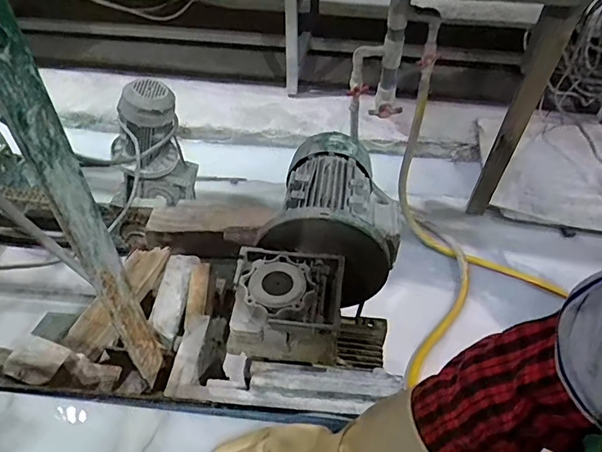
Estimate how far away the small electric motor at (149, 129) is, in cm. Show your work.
Endpoints: (153, 78), (153, 200)
Physical size: about 36.1 cm
Size in the image = 200 - 78 = 122 px
Focal length: about 470 px
Distance from the camera = focal length * physical size / size in the image = 470 * 36.1 / 122 = 139.1 cm
